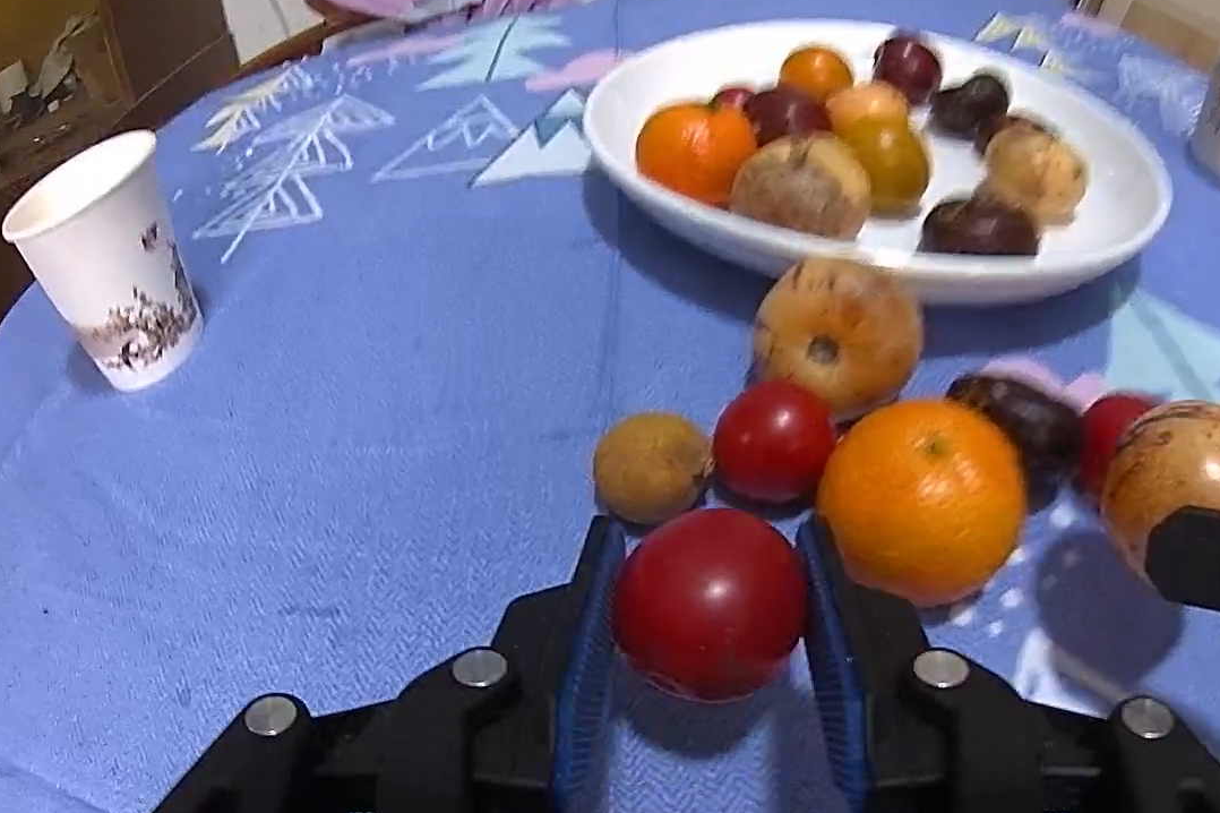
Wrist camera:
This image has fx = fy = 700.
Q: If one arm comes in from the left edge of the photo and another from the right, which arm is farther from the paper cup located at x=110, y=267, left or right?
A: Right.
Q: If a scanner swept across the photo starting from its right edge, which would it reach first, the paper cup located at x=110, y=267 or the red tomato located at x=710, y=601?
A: The red tomato.
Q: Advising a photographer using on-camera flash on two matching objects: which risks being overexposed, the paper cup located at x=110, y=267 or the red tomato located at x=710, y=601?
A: The red tomato.
